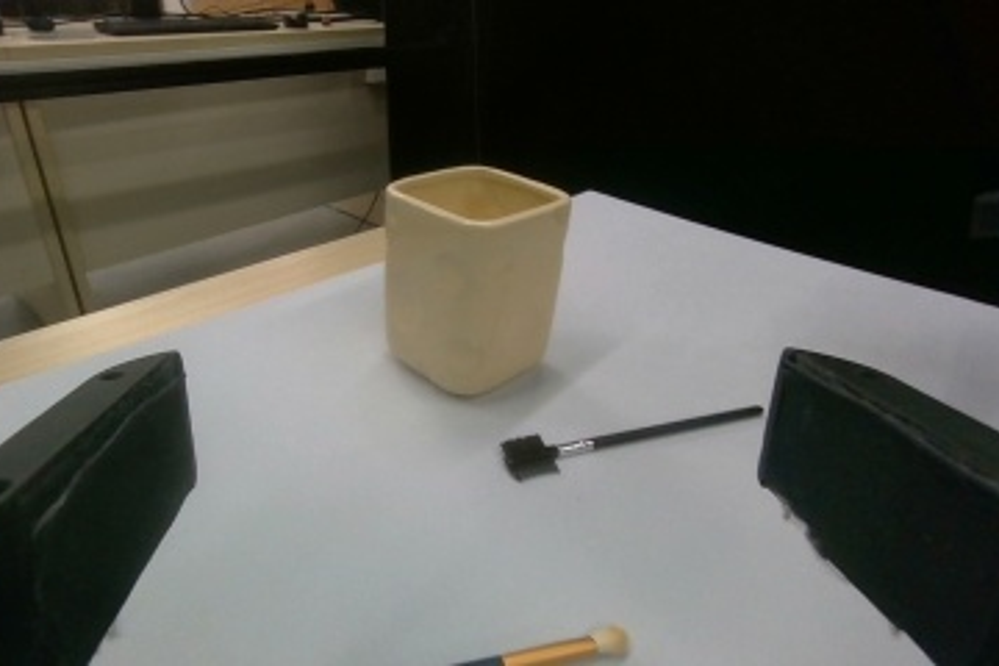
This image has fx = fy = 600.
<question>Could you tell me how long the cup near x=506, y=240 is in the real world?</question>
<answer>5.4 in</answer>
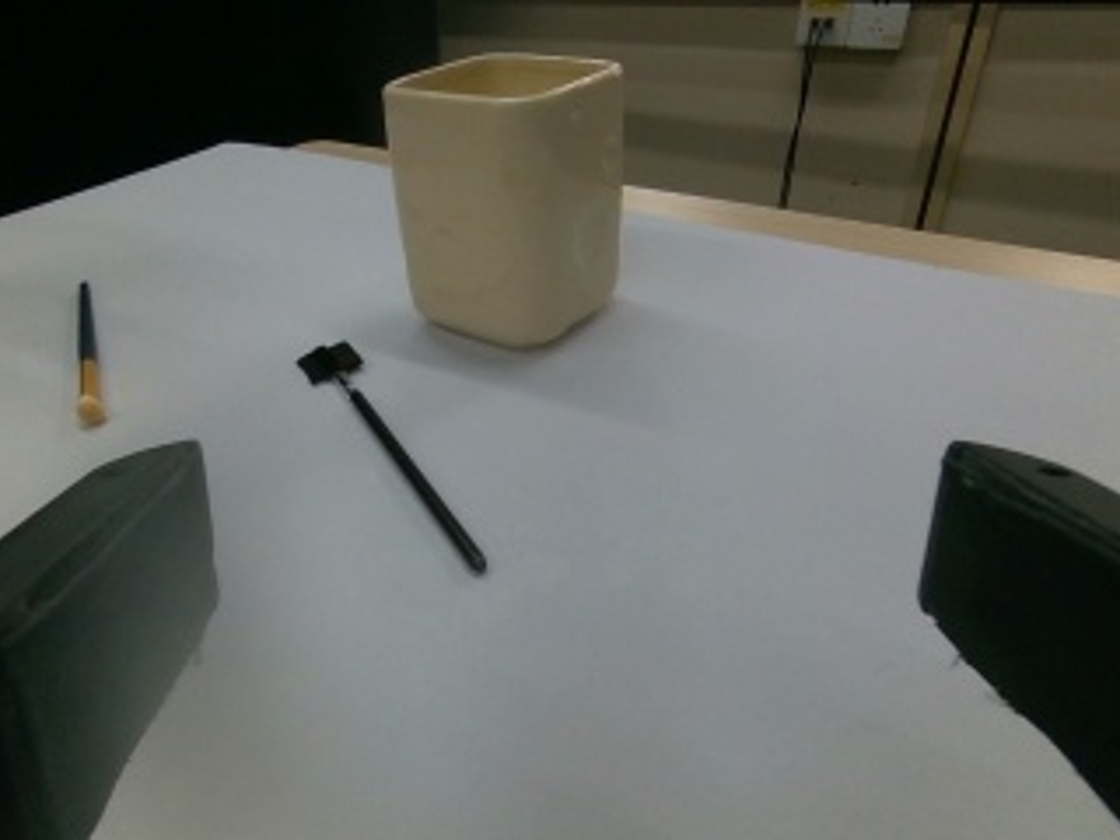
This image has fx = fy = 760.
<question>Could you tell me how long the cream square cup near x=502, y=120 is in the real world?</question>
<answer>5.4 in</answer>
